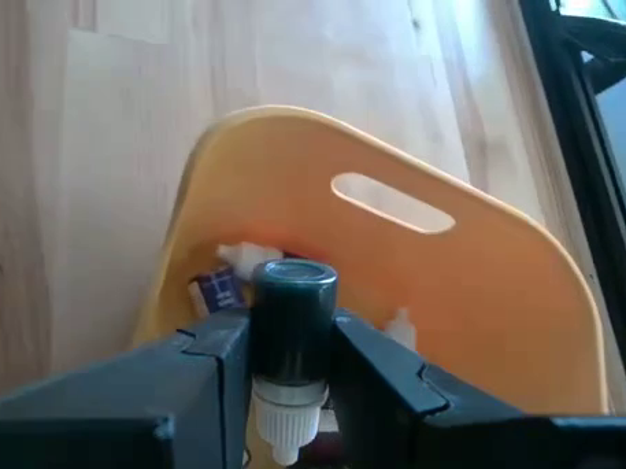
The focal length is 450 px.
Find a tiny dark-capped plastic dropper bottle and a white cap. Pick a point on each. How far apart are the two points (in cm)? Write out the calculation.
Tiny dark-capped plastic dropper bottle: pixel (295, 281), depth ≈ 9.1 cm
White cap: pixel (286, 403), depth ≈ 9.5 cm
Gap in the image plane ≈ 2.6 cm
Depth gap = 9.5 − 9.1 = 0.4 cm
Distance = √(gap in the image plane² + depth gap²) = √(2.6² + 0.4²) = 2.6 cm
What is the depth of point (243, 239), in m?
0.177
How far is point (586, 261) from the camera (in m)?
0.286
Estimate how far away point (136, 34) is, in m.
0.201
